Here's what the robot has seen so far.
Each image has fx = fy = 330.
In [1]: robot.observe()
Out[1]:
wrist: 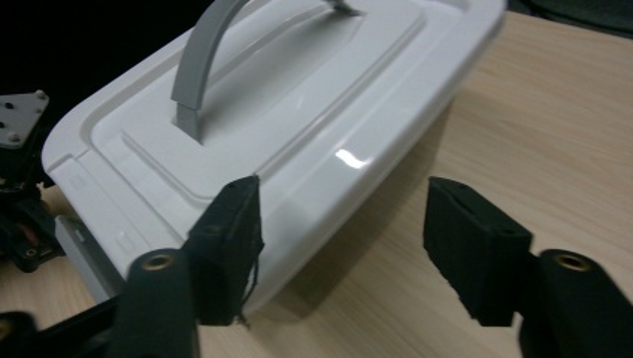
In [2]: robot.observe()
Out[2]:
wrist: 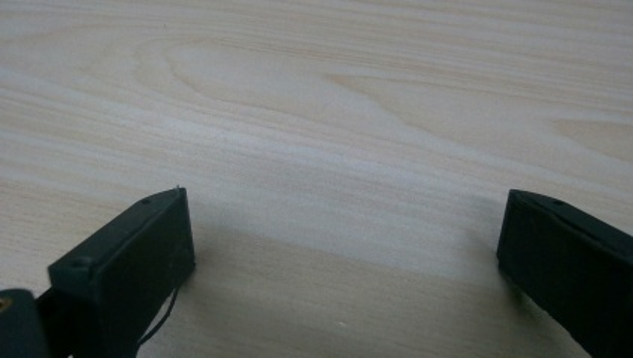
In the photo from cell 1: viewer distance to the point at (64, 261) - 0.29 m
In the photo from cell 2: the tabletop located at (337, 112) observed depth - 0.12 m
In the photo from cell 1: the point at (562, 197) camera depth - 0.24 m
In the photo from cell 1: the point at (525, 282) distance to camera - 0.07 m
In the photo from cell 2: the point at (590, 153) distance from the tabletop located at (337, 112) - 0.09 m
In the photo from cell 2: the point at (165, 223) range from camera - 0.07 m
